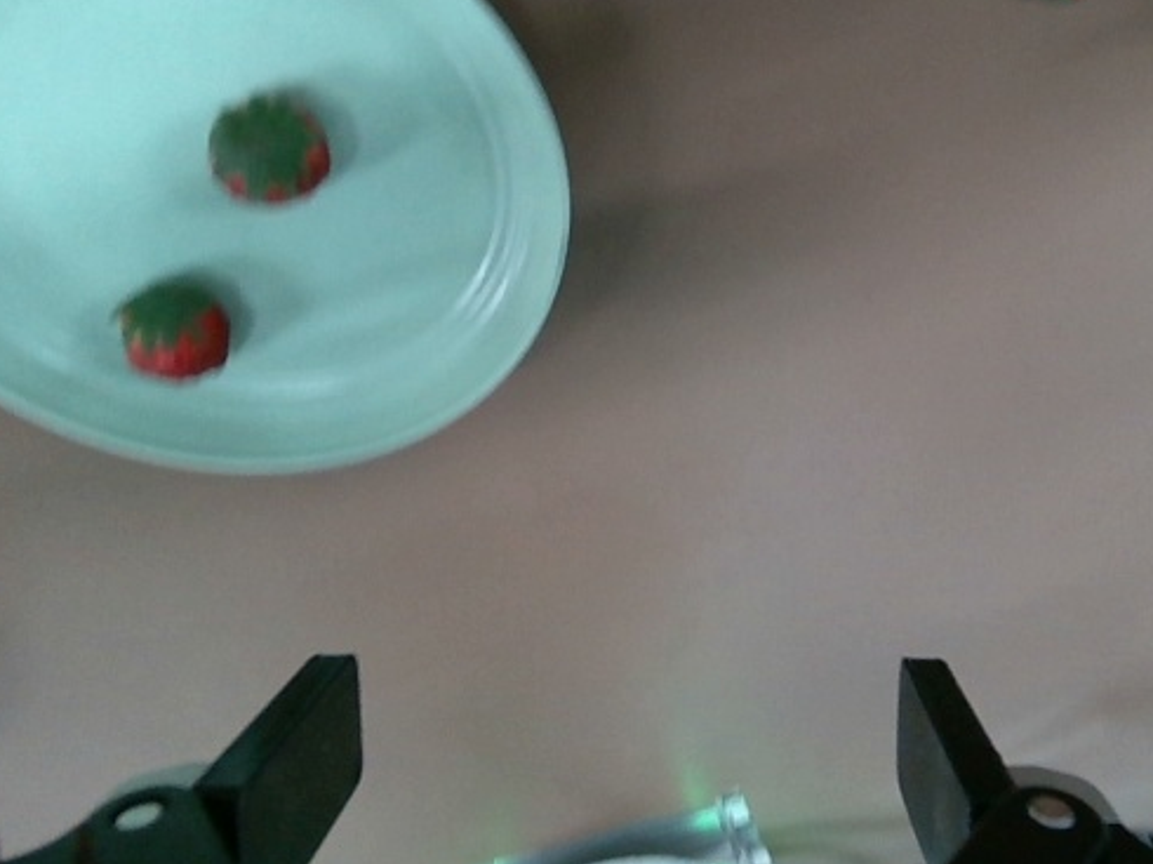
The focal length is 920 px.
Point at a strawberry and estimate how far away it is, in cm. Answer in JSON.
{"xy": [177, 328], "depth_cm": 28.4}
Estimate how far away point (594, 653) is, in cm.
45.8
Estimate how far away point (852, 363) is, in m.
0.376
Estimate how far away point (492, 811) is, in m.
0.533
